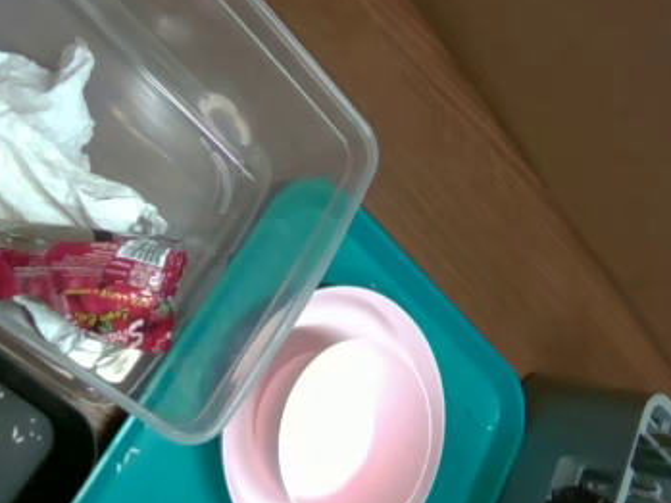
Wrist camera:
Input: I'd like the distance from the camera to the point at (52, 194). [inches]
Output: 10.8
Input: How far is the point at (558, 169) from me, looking through this camera? [inches]
Output: 23.2
Input: is the point at (431, 167) behind the point at (310, 311) depth-wise
True or false?
Output: true
Input: From where this photo was taken, how far away is the point at (506, 290)? [inches]
Output: 22.3
Input: How far are the point at (310, 311) and the point at (641, 256) from each other? [inches]
Output: 14.5
